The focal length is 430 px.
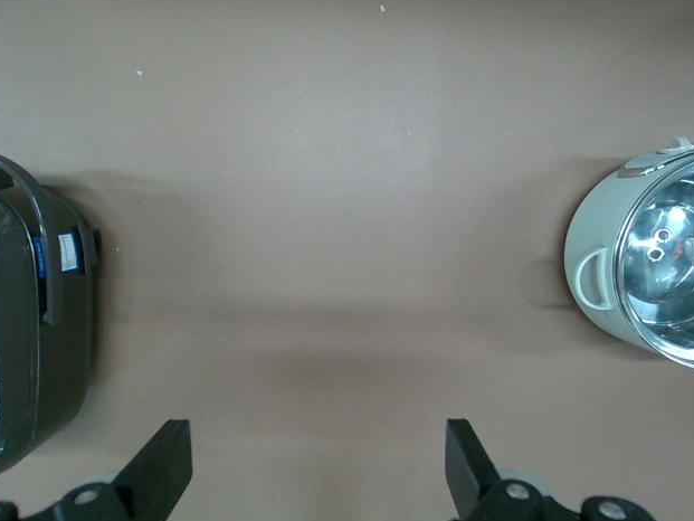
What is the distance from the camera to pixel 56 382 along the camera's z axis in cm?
51.4

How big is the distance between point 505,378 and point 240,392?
0.388 metres

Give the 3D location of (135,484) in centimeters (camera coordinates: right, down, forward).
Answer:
(-5.6, 6.0, 11.3)

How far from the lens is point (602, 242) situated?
1.614 ft

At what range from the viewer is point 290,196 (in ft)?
1.971

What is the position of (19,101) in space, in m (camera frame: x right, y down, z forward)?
(-0.451, -0.219, 0.593)

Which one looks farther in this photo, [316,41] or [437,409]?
[437,409]

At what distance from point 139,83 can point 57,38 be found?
122 mm

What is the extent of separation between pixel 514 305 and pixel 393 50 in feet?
1.268

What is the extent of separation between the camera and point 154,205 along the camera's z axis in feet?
1.989

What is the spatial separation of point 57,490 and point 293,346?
0.437 m

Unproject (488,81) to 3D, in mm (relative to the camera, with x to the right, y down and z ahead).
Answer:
(189, -239, 578)

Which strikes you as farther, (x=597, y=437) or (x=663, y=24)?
(x=597, y=437)

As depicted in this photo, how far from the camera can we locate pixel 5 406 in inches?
18.04

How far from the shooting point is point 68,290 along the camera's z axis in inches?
20.46

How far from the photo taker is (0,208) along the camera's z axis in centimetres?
46.3

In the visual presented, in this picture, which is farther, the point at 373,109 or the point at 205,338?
the point at 205,338

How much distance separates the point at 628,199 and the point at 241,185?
0.475m

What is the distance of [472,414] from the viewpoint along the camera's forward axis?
0.631 metres

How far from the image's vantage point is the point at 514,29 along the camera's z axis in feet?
1.868

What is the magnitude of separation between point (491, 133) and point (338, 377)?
0.402 m
